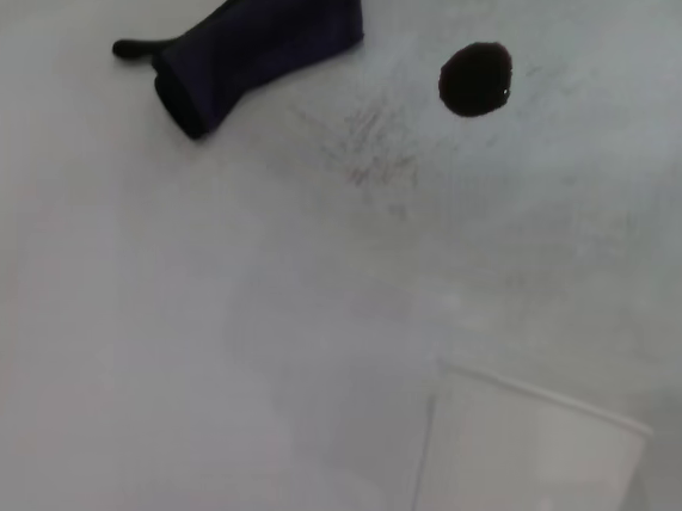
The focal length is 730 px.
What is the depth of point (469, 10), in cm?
36.0
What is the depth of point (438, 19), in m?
0.36
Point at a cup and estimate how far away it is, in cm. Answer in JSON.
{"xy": [524, 460], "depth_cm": 26.9}
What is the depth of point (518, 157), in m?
0.32
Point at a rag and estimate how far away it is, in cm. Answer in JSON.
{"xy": [263, 35], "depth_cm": 38.3}
